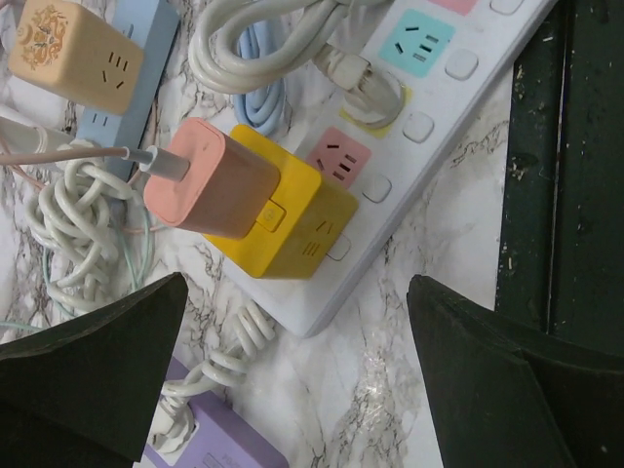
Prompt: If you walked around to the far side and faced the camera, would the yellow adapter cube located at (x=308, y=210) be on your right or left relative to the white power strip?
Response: Right.

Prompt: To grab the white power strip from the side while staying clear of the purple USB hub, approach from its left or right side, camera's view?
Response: Right.

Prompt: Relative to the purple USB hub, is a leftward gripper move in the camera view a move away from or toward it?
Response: Toward.

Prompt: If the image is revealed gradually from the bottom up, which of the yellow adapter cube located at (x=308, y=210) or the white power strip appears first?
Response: The yellow adapter cube.

